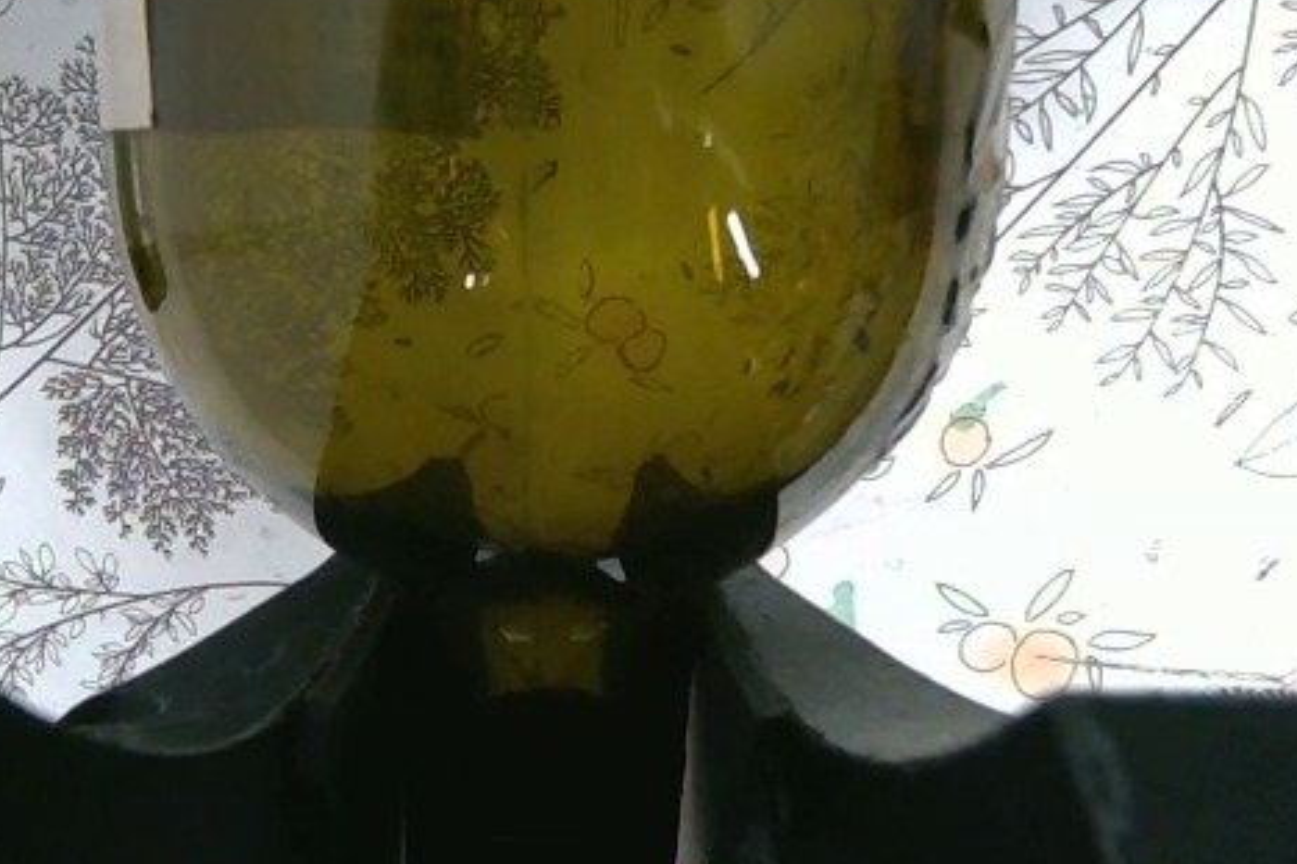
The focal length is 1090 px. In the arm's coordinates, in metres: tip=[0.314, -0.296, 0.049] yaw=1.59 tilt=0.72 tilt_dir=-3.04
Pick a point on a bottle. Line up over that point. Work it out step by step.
Bottle: at (554, 31)
Spot straight below the gripper: (548, 509)
Gap right in the picture ≈ 0.006 m
Gap up in the picture ≈ 0.052 m
Picture right, in the arm's axes = (cos(yaw), sin(yaw)) = (cos(1.59), sin(1.59)) = (-0.019, 1.000)
Picture up, in the arm's axes = (-sin(yaw), cos(yaw)) = (-1.000, -0.019)
Move = gap right × picture right + gap up × picture up = 0.006 × (-0.019, 1.000) + 0.052 × (-1.000, -0.019) = (-0.052, 0.005) m
New position = tip + move = (0.314, -0.296) + (-0.052, 0.005) = (0.262, -0.291) m
Distance to move = √((-0.052)² + 0.005²) = 0.052 m
Lined up before moving (within 0.02 m)? 0.052 ≥ 0.02, so no
